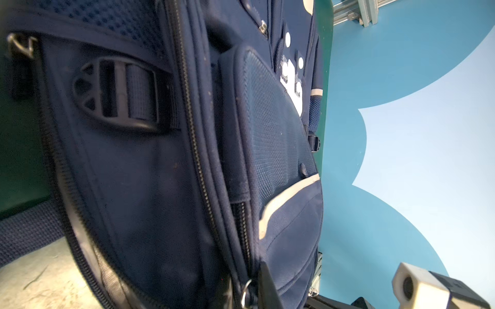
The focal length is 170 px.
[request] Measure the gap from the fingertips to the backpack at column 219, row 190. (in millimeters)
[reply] 44
